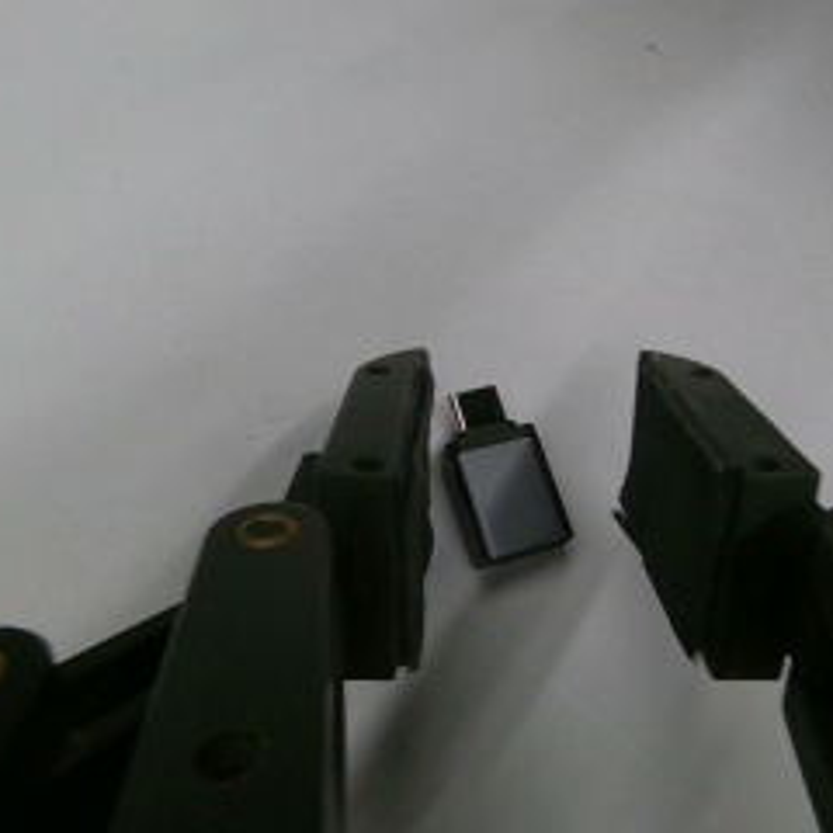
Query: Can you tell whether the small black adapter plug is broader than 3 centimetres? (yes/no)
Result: No
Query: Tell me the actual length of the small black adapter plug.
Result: 2.7 centimetres
